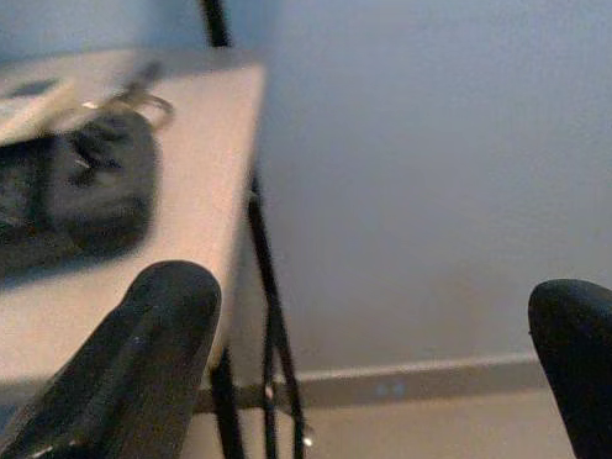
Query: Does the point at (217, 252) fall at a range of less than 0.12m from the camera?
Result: nope
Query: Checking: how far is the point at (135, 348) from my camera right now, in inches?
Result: It's 2.8in away.
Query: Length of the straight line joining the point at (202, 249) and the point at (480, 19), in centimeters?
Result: About 46.8cm apart.
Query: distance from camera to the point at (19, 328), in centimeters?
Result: Close to 25.4cm.
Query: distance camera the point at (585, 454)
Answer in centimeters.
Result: About 8.1cm from the camera.
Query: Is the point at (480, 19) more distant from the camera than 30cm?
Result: yep
